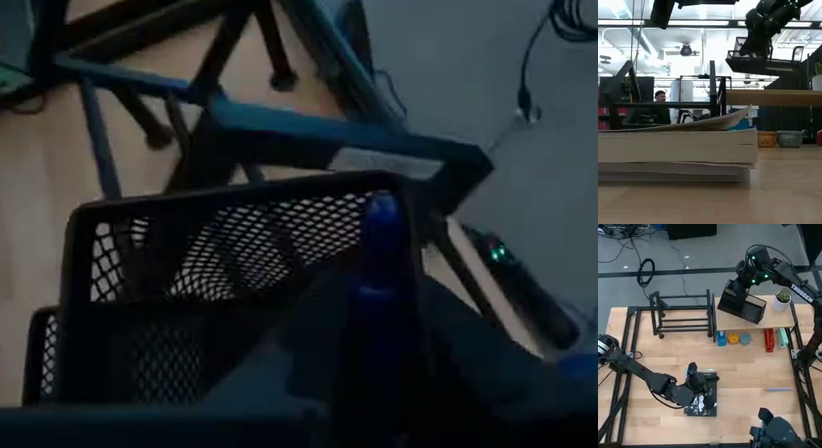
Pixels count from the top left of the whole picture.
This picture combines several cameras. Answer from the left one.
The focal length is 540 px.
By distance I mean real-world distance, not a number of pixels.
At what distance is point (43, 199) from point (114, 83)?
16.5 cm

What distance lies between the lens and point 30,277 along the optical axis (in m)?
0.508

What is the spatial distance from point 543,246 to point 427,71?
55.9 centimetres

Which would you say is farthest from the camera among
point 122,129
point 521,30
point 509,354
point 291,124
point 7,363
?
point 521,30

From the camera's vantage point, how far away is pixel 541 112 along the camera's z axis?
127.0cm

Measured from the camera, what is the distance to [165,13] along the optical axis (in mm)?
626

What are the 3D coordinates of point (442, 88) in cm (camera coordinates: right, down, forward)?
(37.2, -35.2, 135.8)

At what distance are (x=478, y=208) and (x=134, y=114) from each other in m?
0.888

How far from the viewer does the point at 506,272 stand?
1038mm

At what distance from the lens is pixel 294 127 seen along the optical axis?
199mm

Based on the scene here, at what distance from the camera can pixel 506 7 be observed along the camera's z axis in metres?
1.444

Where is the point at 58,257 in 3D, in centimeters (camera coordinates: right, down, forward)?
(-22.5, 3.1, 51.1)

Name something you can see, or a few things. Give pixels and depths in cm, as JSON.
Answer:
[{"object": "blue strip", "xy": [378, 277], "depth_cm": 9.5}]

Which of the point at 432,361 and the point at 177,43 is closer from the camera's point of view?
the point at 432,361

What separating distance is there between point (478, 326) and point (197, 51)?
1.909ft

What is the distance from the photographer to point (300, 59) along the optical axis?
555 mm

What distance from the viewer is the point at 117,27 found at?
25.01 inches

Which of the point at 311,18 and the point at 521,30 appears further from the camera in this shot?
the point at 521,30
